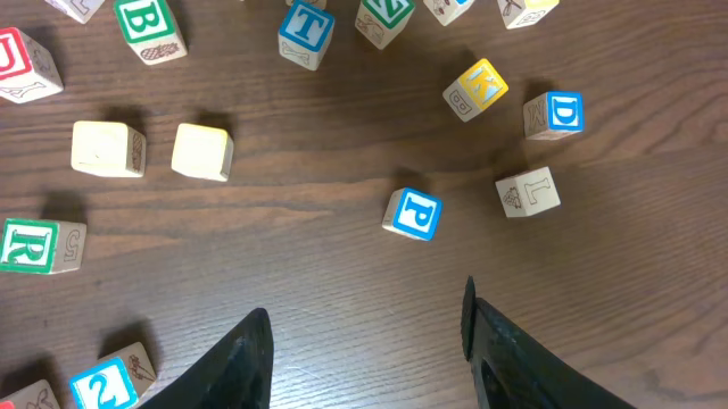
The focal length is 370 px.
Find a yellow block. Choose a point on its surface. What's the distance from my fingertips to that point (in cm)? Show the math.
Where the fingertips would meet: at (359, 338), depth: about 9.5 cm
Yellow block: at (484, 84), depth: about 26.9 cm
Ahead = object depth - fingertip depth = 26.9 - 9.5 = 17.4 cm
Right of the fingertips: about 9.1 cm
Down from the fingertips: about -12.1 cm
Distance = sqrt(ahead^2 + right^2 + down^2) = sqrt(17.4^2 + 9.1^2 + (-12.1)^2) = 23.1 cm
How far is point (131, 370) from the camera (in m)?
0.217
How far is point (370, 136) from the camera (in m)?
0.283
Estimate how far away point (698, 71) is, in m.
0.343
